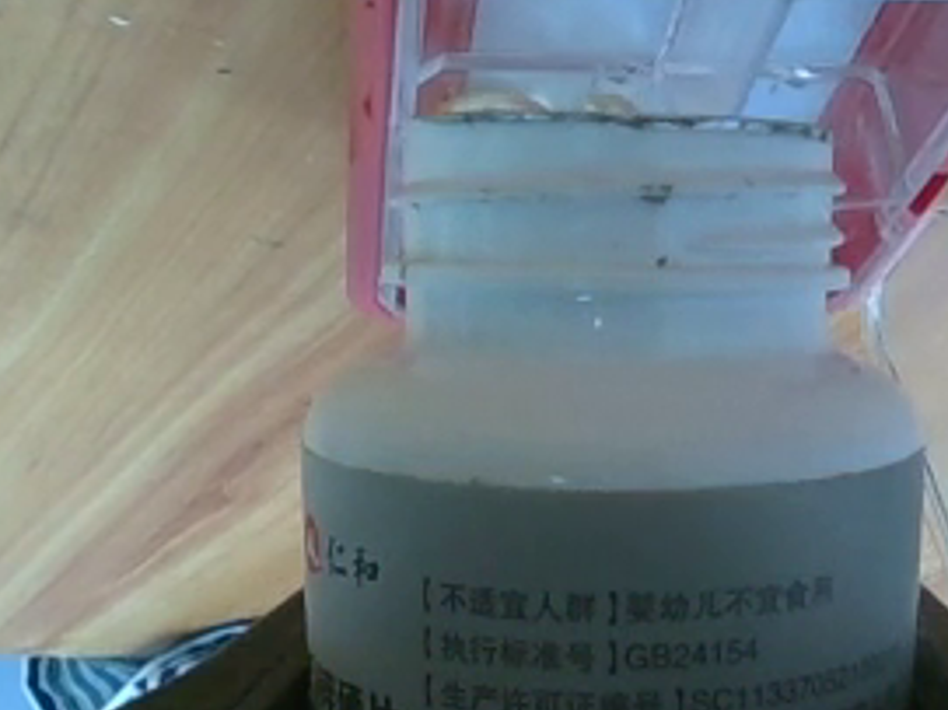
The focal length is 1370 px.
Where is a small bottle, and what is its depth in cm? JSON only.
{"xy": [610, 519], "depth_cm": 8.9}
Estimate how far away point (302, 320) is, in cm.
20.3
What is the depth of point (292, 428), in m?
0.245
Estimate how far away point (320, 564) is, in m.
0.101
